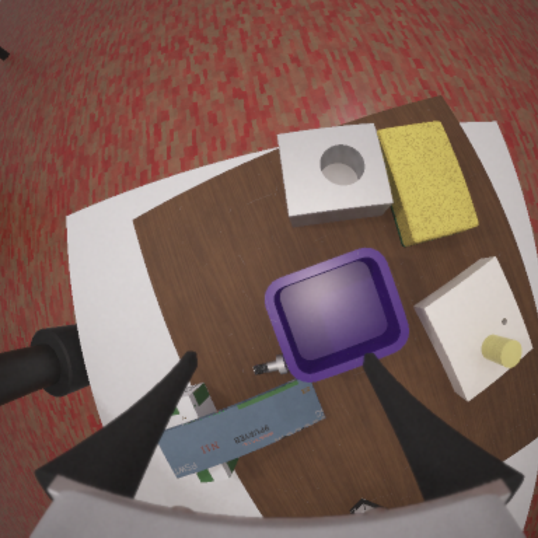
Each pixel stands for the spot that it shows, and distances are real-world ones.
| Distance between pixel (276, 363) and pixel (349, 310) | 8.2 cm |
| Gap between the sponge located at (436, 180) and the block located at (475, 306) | 3.5 cm |
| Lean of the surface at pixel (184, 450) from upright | 68 degrees |
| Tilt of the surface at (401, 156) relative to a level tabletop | 0 degrees |
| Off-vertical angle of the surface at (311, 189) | 90 degrees |
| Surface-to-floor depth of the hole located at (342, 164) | 4.1 cm |
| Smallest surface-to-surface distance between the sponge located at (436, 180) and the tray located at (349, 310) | 3.3 cm |
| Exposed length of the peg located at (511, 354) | 3.4 cm |
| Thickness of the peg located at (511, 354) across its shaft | 2.4 cm |
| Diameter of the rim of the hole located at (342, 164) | 3.7 cm |
